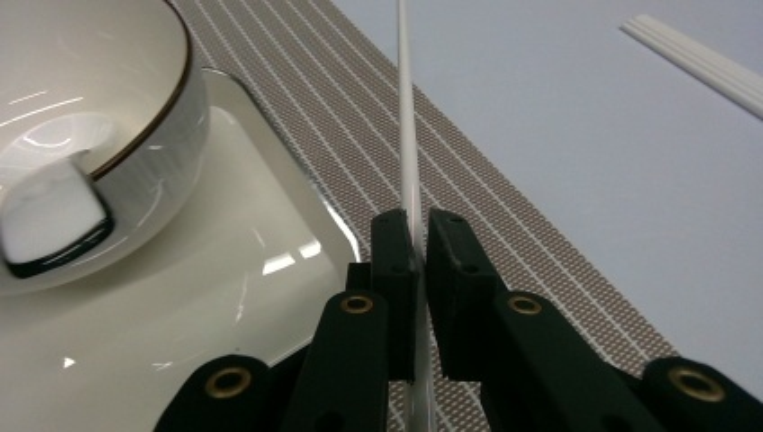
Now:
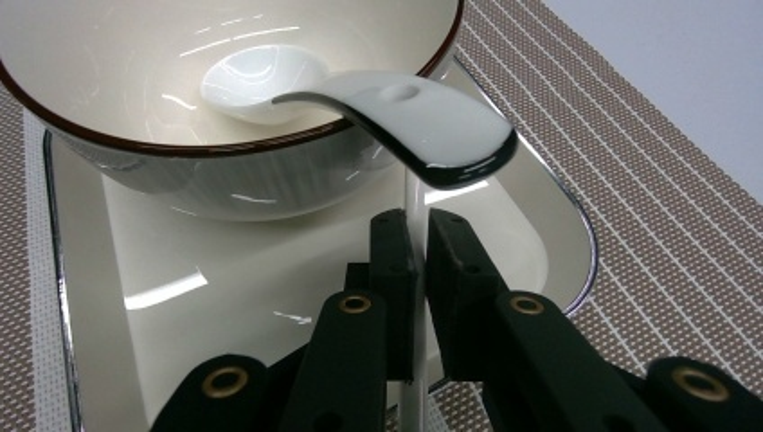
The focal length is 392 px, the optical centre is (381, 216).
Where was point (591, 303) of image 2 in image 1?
hidden
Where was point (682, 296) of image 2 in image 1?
hidden
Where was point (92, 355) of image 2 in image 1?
out of view
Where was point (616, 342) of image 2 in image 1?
hidden
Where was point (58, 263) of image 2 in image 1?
out of view
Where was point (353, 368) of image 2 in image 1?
on the gripper
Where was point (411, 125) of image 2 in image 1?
[21, 222]
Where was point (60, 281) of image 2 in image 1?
out of view
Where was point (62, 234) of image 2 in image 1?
out of view
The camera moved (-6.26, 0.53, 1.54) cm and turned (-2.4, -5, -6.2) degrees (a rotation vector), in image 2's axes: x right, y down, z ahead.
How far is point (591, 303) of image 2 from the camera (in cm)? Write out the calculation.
In image 1: hidden, so can't triangulate
Estimated depth ≈ 13.1 cm
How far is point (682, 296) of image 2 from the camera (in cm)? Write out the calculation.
In image 1: hidden, so can't triangulate
Estimated depth ≈ 13.4 cm
